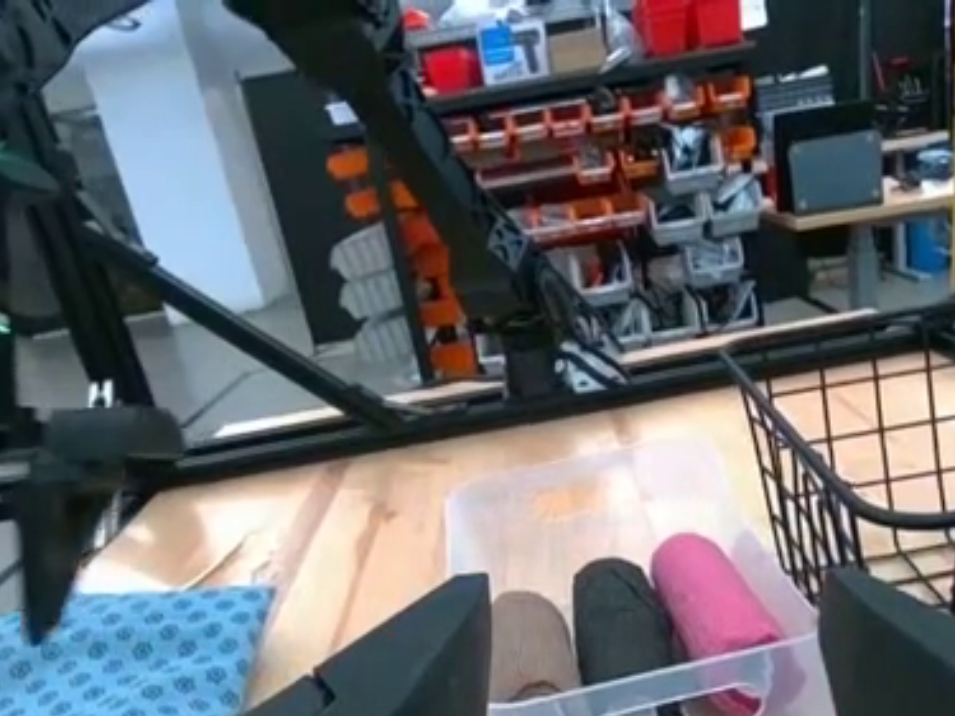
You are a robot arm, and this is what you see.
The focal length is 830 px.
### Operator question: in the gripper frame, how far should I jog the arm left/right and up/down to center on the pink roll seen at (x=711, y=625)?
Right by 46 millimeters; down by 127 millimeters.

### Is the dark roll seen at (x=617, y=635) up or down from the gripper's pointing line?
Down.

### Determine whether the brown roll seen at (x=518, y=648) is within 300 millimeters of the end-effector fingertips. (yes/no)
Yes.

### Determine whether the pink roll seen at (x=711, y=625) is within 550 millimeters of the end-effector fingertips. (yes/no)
Yes.

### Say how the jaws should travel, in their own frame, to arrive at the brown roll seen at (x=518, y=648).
Left by 34 millimeters; down by 134 millimeters; forward by 194 millimeters.

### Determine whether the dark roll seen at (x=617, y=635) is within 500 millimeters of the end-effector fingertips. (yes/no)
Yes.

